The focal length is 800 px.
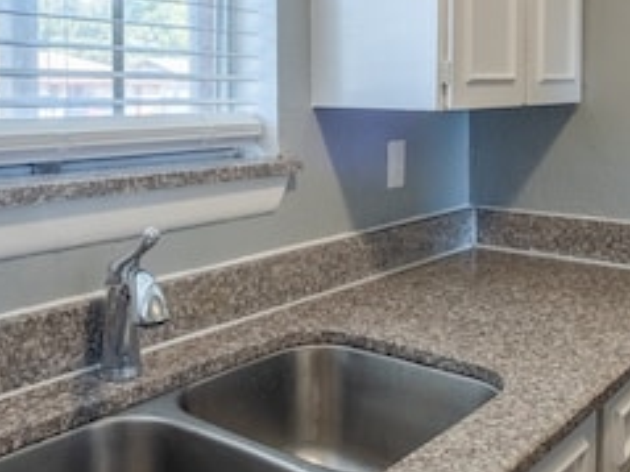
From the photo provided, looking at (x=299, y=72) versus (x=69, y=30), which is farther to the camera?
(x=299, y=72)

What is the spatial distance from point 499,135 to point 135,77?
1.11m

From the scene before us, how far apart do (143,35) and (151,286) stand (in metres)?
0.48

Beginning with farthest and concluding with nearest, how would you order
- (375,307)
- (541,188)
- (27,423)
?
(541,188) → (375,307) → (27,423)

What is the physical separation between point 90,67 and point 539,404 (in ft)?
2.84

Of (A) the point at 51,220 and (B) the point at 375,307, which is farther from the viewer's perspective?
(B) the point at 375,307

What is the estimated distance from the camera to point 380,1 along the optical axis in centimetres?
151

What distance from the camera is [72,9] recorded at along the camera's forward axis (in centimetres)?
126

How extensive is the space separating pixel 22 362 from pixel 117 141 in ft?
1.24

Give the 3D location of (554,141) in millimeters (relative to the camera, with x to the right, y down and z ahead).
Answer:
(620, -251, 2037)

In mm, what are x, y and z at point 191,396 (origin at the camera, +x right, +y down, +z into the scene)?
(-191, 240, 1287)

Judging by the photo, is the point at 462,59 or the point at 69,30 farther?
the point at 462,59

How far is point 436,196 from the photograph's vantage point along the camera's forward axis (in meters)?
2.07

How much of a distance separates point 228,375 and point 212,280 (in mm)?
185

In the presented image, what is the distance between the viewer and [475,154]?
217 centimetres

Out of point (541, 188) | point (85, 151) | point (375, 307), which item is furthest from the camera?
point (541, 188)

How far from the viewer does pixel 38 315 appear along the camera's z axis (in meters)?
1.21

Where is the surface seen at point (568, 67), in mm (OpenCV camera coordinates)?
(615, -414, 1890)

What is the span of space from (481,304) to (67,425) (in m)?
0.84

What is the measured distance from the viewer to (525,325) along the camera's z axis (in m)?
1.49

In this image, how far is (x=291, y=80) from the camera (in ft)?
5.24

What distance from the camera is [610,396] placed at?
1.26 meters

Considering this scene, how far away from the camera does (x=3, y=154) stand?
119cm
